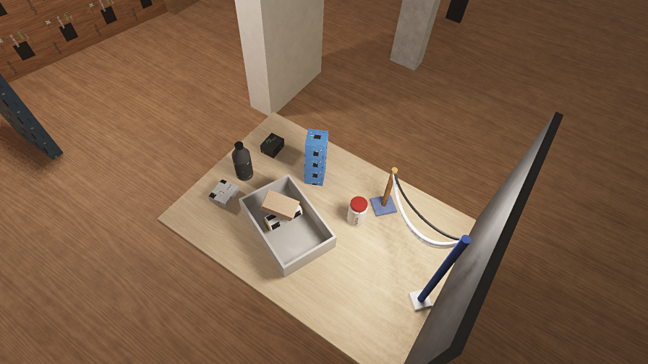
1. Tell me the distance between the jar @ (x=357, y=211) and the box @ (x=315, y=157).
0.23 m
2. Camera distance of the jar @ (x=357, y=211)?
1.27 m
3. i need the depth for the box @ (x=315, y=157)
1.31 m
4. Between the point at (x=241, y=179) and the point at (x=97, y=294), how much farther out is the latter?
0.42 m
